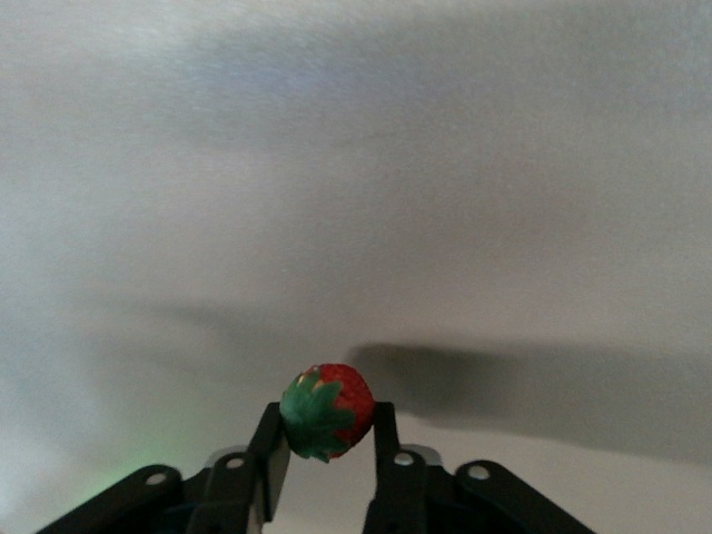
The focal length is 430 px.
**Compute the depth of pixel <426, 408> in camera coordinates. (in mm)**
165 mm.

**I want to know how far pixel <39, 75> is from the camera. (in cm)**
15.6 cm.

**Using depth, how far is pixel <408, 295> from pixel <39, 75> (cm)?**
15.6 cm.

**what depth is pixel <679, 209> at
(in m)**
0.104 m.

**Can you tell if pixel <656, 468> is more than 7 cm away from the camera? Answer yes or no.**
Yes.

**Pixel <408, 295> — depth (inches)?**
5.7 in.

